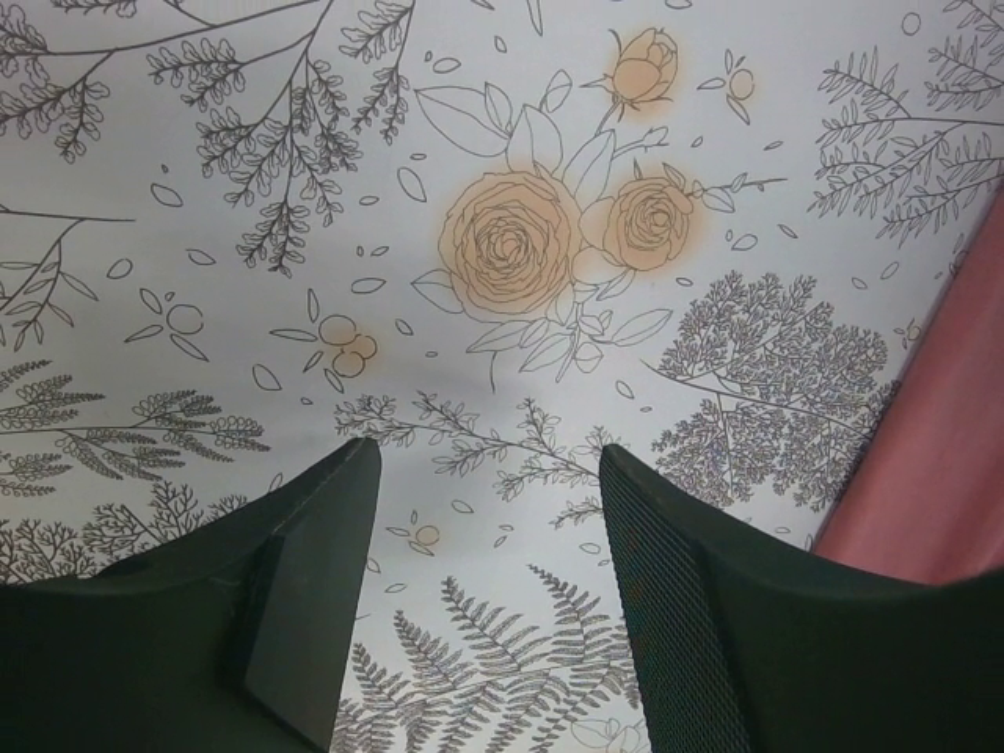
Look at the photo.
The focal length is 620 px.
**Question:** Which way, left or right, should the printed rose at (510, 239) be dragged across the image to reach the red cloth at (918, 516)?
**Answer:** Right

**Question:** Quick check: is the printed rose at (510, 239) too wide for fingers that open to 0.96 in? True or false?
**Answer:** True

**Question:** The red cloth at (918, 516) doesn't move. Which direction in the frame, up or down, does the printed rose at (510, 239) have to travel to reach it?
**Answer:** Down

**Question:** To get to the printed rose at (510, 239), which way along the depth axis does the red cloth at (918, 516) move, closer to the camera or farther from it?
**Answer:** Closer

